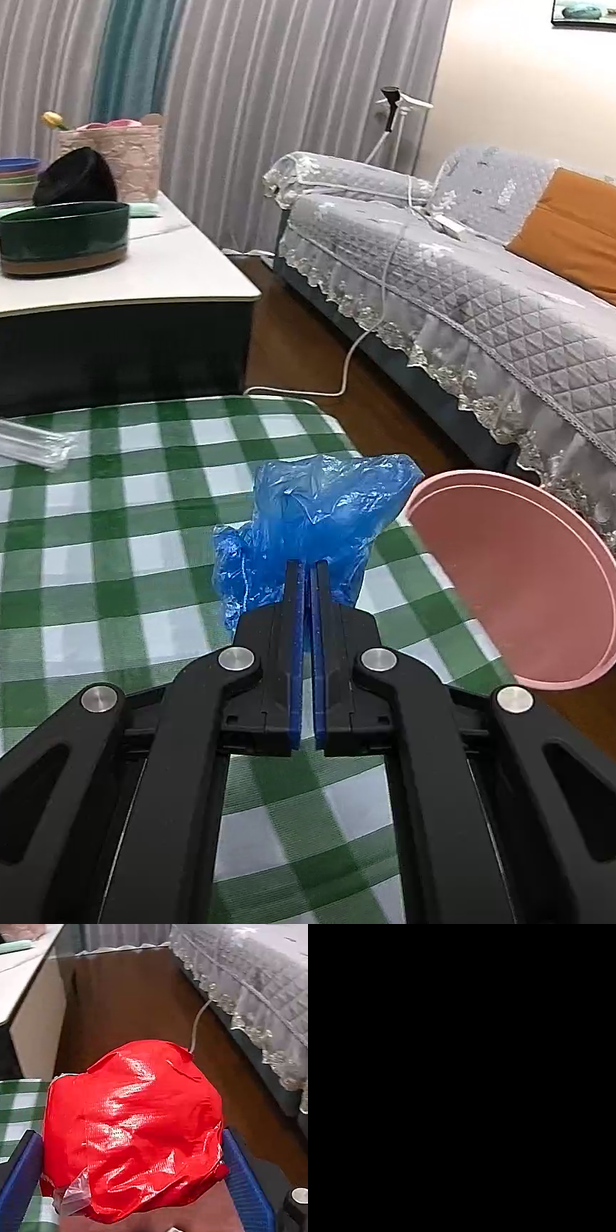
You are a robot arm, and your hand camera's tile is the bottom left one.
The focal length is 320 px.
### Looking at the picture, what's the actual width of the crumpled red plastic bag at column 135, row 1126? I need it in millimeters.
approx. 67 millimeters

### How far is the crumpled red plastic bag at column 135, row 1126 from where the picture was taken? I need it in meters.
approx. 0.105 meters

